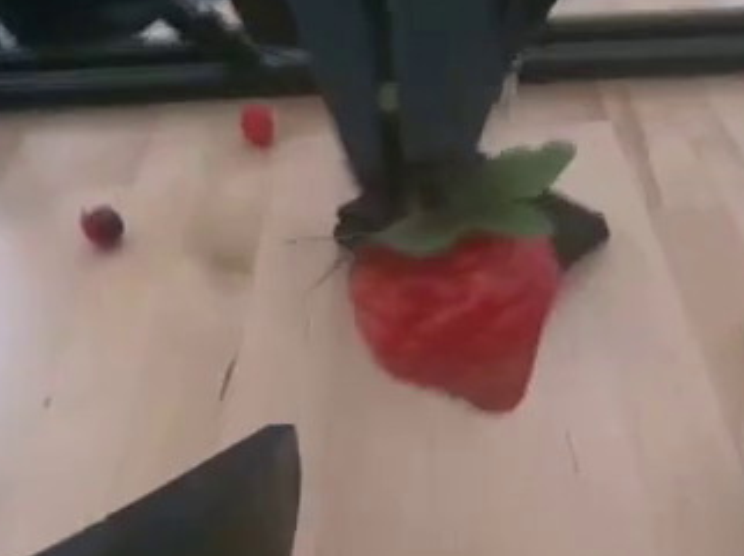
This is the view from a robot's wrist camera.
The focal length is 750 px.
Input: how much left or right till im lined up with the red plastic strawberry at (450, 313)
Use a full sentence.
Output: Laterally, the red plastic strawberry at (450, 313) lies away from the gripper tips by 0.009 meters left.
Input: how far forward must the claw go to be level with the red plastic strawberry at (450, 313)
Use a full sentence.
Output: The approach-axis offset between the TCP and the red plastic strawberry at (450, 313) is 0.015 meters.
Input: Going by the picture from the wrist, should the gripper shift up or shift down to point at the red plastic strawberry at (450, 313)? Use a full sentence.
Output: As shown by the wrist cam, the gripper reaches the red plastic strawberry at (450, 313) in aim by moving up.
